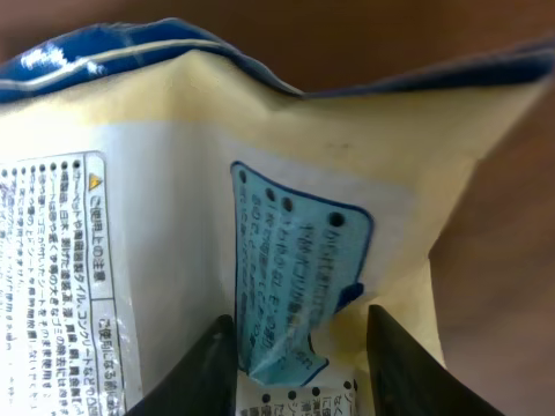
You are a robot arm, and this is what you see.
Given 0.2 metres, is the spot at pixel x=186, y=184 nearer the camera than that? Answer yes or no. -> yes
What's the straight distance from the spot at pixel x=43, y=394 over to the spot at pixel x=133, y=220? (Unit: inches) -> about 2.2 inches
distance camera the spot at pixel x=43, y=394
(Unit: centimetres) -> about 10.4 centimetres
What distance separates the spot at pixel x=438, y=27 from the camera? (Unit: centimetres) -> about 10.1 centimetres
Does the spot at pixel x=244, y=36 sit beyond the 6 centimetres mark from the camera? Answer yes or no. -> yes
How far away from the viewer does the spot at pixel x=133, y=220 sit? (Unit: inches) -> about 3.9 inches
